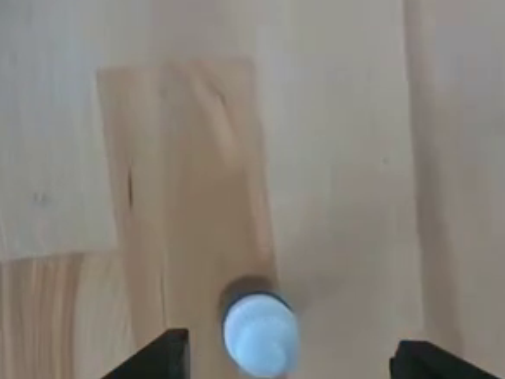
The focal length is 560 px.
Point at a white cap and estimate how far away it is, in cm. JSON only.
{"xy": [260, 322], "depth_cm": 12.5}
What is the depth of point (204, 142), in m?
0.156
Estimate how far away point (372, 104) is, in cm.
16.0
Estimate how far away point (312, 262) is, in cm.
16.4
